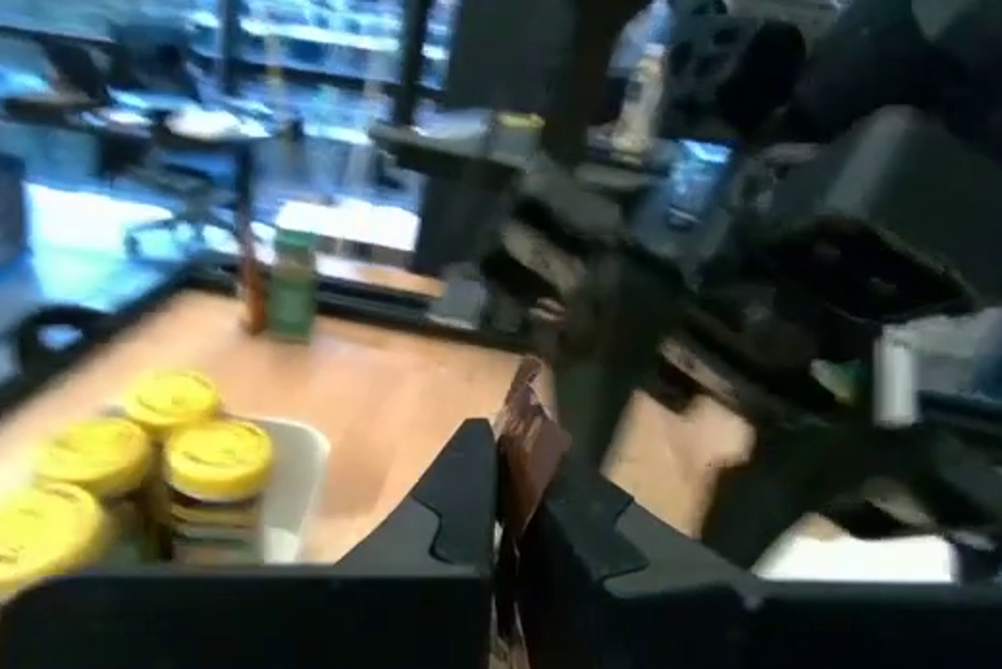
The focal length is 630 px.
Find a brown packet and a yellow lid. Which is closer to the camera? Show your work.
Brown packet: pixel (530, 438), depth: about 8.7 cm
Yellow lid: pixel (218, 452), depth: about 29.0 cm
Comparison: 8.7 < 29.0
Closer: brown packet
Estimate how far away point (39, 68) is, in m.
2.319
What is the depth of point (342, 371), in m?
0.598
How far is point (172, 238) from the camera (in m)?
3.267
